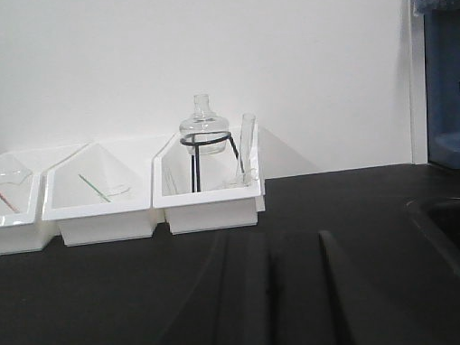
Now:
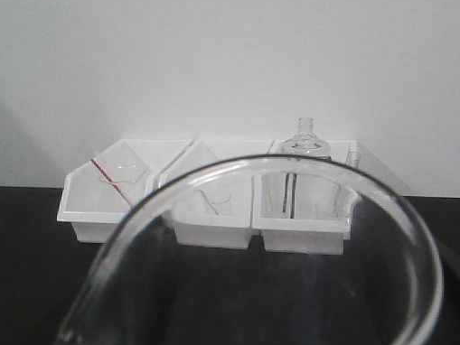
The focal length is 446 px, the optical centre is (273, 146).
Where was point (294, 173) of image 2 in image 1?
moved
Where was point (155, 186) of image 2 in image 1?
[42, 184]
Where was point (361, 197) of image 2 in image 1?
moved
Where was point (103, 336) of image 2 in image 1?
on the gripper
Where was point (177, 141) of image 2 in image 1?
[69, 145]
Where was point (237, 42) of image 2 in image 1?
[124, 34]
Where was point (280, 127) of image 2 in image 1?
[179, 118]
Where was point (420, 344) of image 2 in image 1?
out of view
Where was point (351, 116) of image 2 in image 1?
[248, 99]
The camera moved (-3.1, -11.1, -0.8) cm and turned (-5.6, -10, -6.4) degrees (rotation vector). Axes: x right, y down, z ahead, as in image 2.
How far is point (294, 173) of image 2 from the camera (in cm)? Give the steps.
In image 1: it moved, so can't triangulate
Estimated depth ≈ 12.5 cm
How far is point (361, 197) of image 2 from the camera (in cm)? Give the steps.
In image 1: it moved, so can't triangulate
Estimated depth ≈ 11.7 cm
